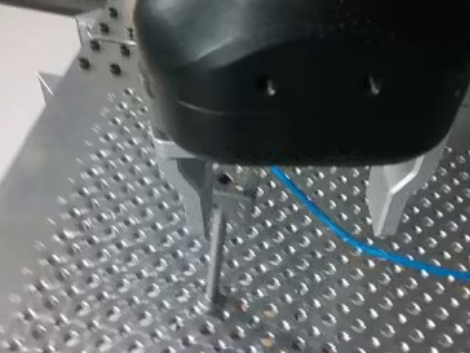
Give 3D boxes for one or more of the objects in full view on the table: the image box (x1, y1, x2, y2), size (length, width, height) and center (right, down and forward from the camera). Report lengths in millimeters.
1. gray metal rod: [206, 208, 227, 304]; [9, 5, 104]; [-12, 53, 272] mm

